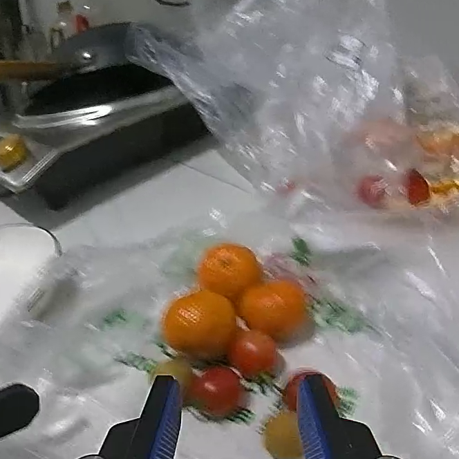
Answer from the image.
**Considering the gripper fingers open to 3 cm, is the orange located at (x=200, y=323) narrow enough to fit between them?**
no

**With the white plate located at (x=15, y=254) as the goal, is the required motion of the red tomato located at (x=253, y=354) to the left or to the right in the image?**
left

**To head to the white plate located at (x=15, y=254), should the red tomato located at (x=253, y=354) move down or up in the image?**
up

